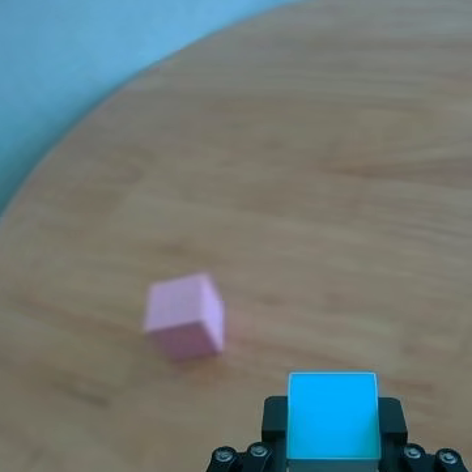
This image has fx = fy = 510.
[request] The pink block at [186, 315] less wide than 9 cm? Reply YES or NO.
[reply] YES.
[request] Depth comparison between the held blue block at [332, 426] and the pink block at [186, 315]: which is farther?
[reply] The pink block lies farther out.
